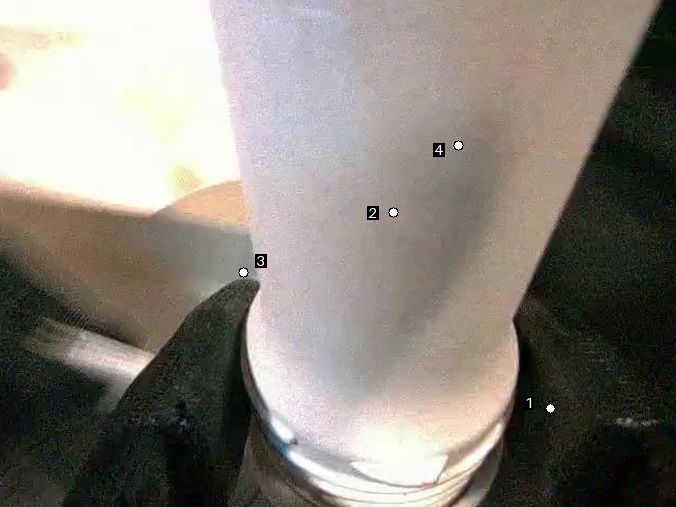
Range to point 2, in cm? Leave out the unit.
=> 4.7
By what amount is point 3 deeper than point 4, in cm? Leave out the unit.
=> 12.6
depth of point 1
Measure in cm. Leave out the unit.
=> 6.6
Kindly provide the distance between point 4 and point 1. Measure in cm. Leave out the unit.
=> 4.8
